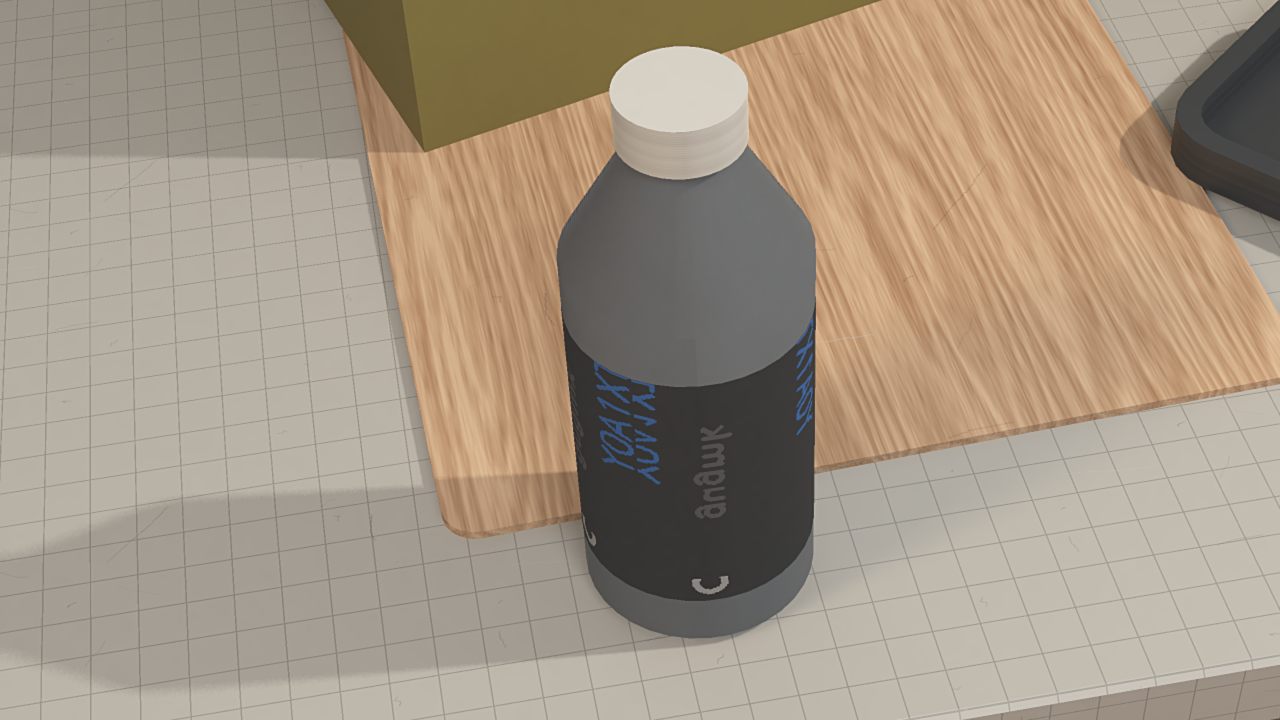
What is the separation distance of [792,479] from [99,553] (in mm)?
193

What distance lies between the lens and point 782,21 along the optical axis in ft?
2.47

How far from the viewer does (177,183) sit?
0.72 meters

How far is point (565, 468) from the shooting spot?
0.62m

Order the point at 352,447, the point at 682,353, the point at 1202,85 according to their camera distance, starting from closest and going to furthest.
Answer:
1. the point at 682,353
2. the point at 352,447
3. the point at 1202,85

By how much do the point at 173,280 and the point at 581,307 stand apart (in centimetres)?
21.7

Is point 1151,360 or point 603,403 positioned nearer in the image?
point 603,403

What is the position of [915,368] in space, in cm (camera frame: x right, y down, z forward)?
(7.8, 0.2, 64.2)

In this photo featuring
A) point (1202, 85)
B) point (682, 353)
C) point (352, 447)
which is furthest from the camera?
point (1202, 85)

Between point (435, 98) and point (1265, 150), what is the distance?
256mm

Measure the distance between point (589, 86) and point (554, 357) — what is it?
12.0cm

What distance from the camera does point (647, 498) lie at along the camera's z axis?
54.3cm

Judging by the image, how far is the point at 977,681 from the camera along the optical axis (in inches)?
22.32

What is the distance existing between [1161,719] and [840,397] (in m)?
0.13

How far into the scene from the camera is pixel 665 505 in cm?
54.3

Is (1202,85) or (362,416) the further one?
(1202,85)

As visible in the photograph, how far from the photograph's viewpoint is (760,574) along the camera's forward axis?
1.857 ft

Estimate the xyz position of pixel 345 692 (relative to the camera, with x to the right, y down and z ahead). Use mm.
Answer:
(-74, 84, 574)

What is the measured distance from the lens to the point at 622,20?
0.72 metres

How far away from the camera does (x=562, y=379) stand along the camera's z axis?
0.65 meters

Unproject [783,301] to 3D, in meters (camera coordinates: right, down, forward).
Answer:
(0.032, -0.013, 0.509)

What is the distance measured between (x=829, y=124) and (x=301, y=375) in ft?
0.62
